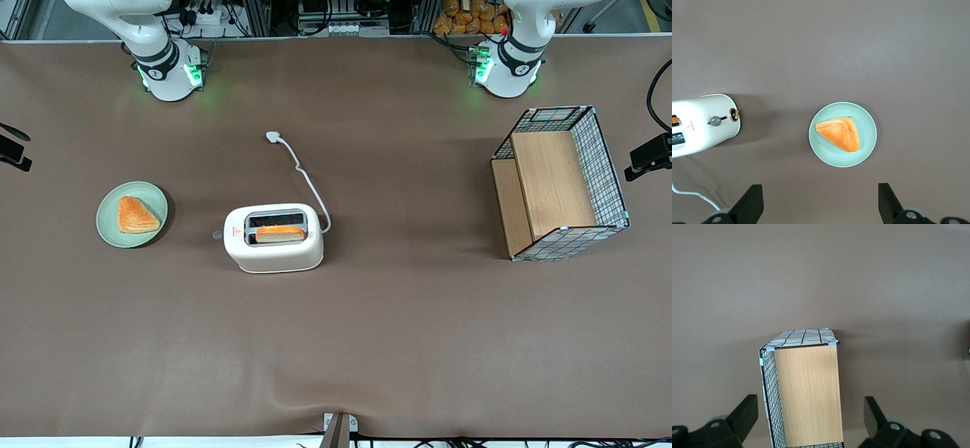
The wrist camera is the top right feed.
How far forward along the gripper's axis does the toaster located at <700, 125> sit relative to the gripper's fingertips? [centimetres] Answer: 28.5 centimeters.
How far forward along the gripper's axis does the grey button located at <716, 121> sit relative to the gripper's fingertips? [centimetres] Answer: 29.8 centimeters.
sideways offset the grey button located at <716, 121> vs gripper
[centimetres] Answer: 26.8 centimeters left.
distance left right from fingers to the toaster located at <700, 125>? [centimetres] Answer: 29.6 centimeters left.
